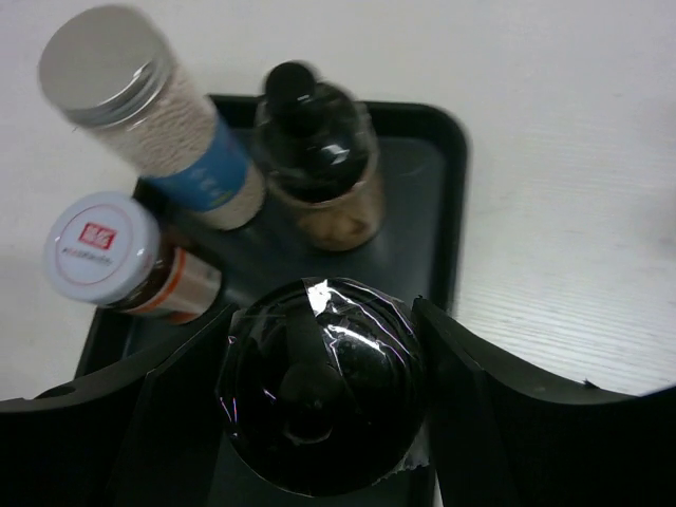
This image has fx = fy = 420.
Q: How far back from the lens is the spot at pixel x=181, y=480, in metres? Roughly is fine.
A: approx. 0.09 m
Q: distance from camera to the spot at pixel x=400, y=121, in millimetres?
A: approx. 304 mm
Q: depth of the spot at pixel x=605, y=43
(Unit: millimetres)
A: approx. 311 mm
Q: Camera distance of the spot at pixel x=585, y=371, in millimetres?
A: approx. 250 mm
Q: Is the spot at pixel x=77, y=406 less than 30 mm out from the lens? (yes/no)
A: no
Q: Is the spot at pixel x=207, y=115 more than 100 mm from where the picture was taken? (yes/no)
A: yes
